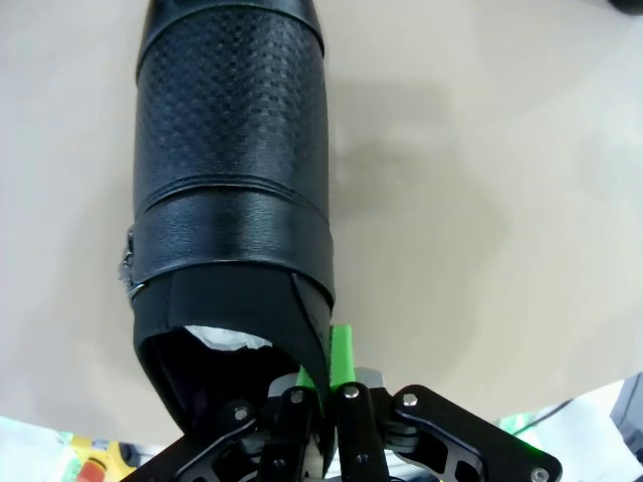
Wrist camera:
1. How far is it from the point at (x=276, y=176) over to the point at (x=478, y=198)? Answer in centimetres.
Straight line: 12.3 cm.
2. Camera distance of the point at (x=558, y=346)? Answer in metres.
It's about 0.223 m away.
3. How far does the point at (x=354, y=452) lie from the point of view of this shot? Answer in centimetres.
Maybe 7.7 cm.
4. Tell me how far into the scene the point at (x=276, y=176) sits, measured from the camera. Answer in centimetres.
Approximately 11.1 cm.
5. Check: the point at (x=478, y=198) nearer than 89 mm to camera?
No
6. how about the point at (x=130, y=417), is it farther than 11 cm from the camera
Yes
